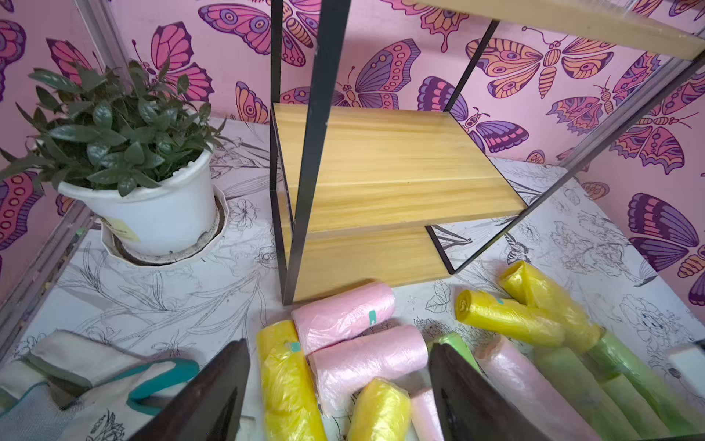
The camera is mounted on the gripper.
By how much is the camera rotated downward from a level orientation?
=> ~49 deg.
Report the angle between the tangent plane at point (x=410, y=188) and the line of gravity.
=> ~90 deg.
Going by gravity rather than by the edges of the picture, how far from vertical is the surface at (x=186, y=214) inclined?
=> ~7 deg.
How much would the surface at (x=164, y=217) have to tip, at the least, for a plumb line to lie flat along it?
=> ~9 deg.
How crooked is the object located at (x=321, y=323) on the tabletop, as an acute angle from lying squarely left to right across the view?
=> ~24 deg.
